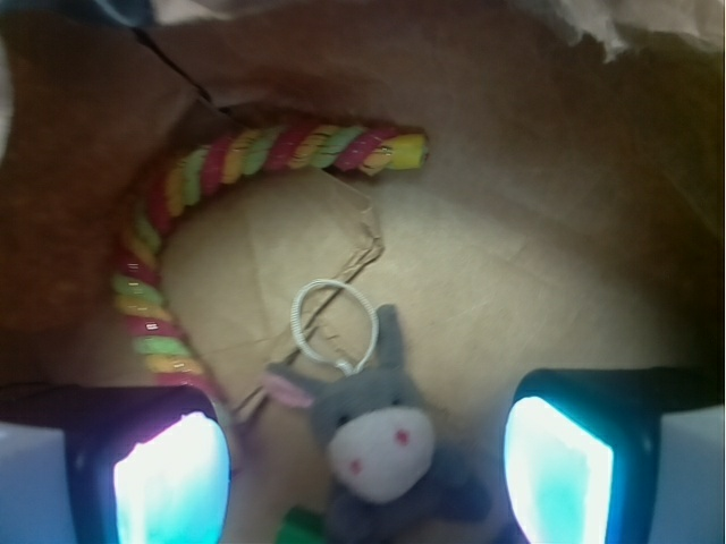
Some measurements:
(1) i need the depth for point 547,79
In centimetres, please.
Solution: About 10.0cm.
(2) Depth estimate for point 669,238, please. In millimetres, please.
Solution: Around 112mm.
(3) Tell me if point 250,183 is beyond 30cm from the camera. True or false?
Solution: False.
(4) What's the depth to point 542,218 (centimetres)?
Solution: Its depth is about 13.6cm.
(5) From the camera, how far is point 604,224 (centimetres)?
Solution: It's 12.5cm away.
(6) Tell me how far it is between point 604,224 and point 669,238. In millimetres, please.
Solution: 20mm
